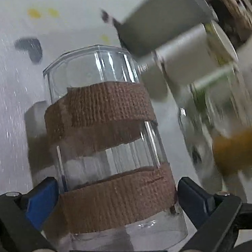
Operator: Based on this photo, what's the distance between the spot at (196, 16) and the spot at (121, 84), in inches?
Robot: around 7.2 in
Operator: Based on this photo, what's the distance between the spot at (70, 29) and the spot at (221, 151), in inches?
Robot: around 10.8 in
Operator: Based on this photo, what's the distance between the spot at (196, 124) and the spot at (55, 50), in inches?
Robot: around 8.6 in
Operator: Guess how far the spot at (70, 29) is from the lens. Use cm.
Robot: around 25.0 cm
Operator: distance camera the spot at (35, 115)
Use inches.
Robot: around 7.2 in
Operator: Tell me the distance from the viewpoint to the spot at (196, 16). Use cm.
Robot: around 26.0 cm
